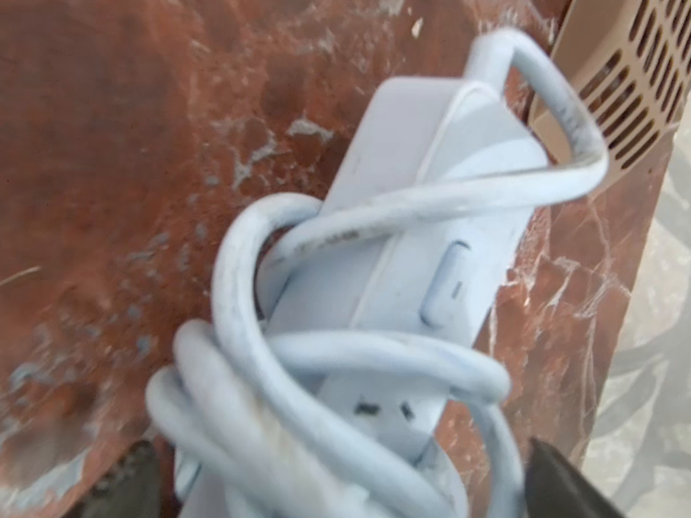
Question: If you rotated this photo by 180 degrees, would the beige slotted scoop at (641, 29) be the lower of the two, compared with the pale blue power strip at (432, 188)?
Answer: Yes.

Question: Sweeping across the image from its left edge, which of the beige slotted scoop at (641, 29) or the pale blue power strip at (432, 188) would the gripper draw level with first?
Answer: The pale blue power strip.

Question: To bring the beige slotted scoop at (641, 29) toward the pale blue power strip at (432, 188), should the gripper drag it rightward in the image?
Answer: No.

